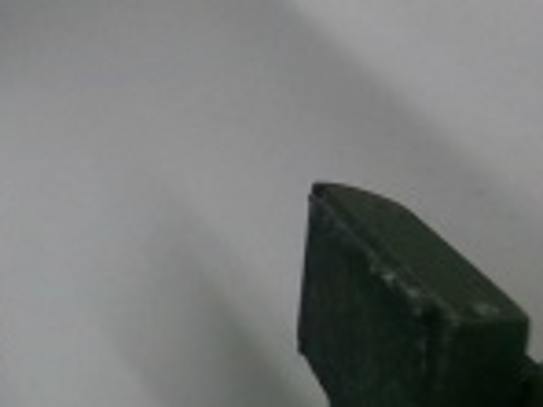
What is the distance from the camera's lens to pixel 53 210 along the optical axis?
151 millimetres

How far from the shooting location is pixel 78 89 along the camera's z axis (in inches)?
6.53

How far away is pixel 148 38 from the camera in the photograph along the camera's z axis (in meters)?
0.172

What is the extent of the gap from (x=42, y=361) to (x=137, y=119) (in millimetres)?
54

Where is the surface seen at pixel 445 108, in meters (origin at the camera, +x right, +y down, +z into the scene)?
(0.031, -0.018, 0.161)

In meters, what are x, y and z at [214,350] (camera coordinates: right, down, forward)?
(-0.010, 0.025, 0.137)

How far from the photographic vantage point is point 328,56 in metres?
0.168

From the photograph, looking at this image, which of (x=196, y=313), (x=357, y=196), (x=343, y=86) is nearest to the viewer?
(x=357, y=196)

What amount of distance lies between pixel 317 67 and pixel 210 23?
0.084ft

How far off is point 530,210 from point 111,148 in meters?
0.076

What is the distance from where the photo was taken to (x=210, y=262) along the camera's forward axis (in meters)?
0.145

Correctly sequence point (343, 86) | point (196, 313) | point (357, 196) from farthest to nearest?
1. point (343, 86)
2. point (196, 313)
3. point (357, 196)

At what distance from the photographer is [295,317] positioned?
0.140 m

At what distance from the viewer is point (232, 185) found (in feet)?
0.503

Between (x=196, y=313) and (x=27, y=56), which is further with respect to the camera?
(x=27, y=56)

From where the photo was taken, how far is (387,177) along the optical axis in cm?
15.4

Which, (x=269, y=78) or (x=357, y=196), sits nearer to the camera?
(x=357, y=196)

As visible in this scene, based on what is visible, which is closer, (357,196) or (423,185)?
(357,196)

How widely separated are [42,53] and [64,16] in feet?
0.037

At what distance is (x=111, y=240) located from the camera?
5.81 inches

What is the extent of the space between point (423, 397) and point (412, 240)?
0.062 feet

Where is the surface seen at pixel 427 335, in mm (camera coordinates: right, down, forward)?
(13, 12, 75)
